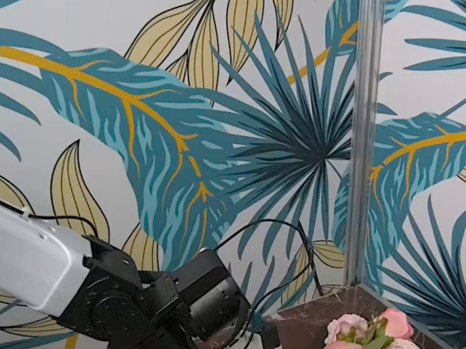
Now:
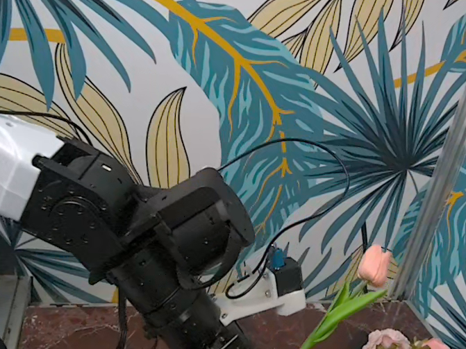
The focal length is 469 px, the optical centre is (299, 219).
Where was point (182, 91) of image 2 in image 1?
[76, 144]
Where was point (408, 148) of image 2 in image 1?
[320, 138]
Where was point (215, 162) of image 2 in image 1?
[134, 206]
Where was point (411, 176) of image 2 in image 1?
[330, 164]
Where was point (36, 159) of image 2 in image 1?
moved
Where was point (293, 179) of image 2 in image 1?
[216, 200]
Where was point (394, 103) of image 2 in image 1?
[293, 100]
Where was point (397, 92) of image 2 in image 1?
[294, 88]
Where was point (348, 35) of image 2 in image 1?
[230, 47]
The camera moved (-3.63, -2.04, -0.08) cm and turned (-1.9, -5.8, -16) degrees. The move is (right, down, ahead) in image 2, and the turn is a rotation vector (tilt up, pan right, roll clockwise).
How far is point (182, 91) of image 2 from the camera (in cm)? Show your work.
In image 1: (76, 144)
Lens distortion: small, but non-square pixels can throw off triangulation
Estimated depth: about 71.3 cm
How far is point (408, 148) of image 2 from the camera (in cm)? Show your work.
In image 1: (320, 138)
Lens distortion: small, but non-square pixels can throw off triangulation
Estimated depth: about 90.5 cm
